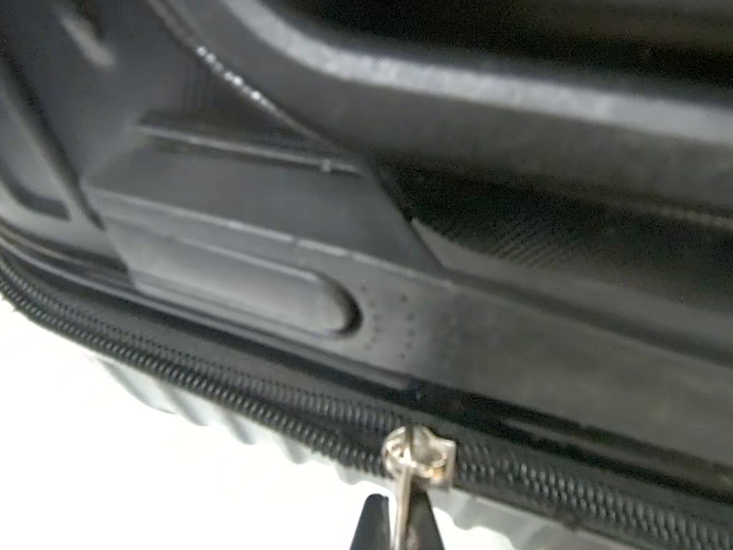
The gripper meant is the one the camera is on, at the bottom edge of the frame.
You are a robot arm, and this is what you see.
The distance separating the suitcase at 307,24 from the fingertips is 8.6 cm.
